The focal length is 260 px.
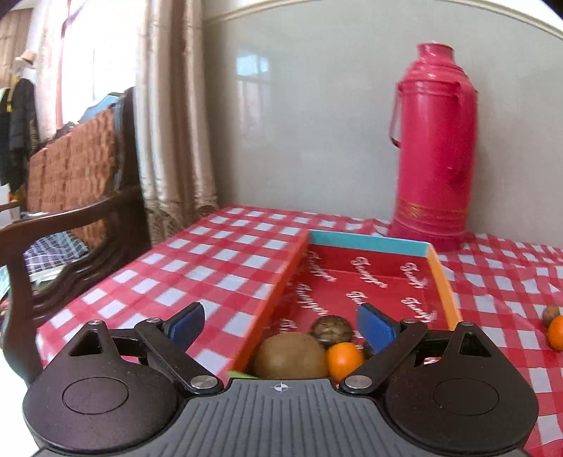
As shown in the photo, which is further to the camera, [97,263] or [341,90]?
[97,263]

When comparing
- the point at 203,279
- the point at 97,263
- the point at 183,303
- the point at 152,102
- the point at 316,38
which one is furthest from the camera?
the point at 97,263

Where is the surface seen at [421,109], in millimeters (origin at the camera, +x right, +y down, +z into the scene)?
(211, -203, 319)

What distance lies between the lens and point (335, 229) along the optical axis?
486 millimetres

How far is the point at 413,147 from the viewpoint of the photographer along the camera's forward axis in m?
0.357

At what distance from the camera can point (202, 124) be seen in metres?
0.579

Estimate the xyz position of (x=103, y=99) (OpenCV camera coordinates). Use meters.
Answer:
(-0.650, -0.527, 0.692)

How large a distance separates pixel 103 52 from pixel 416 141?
141.8cm

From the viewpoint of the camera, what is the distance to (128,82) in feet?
2.677

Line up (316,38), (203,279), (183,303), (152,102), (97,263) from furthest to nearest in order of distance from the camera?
(97,263), (152,102), (316,38), (203,279), (183,303)

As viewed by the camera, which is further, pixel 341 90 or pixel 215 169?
pixel 215 169

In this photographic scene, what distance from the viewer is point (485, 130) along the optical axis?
14.91 inches

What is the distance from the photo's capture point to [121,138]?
2.009ft

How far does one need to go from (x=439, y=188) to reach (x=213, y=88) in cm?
58.8

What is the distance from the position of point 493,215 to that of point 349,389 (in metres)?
0.588

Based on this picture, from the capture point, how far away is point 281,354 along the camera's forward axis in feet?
0.573

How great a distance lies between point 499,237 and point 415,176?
298mm

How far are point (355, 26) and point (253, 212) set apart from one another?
48.8 centimetres

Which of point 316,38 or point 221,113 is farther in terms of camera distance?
point 221,113

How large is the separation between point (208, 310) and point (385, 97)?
50.3cm

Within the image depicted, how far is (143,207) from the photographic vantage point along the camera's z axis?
689 millimetres

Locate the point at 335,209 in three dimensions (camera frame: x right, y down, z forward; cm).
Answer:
(12.2, -7.8, 58.8)

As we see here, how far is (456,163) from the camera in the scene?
0.315 meters
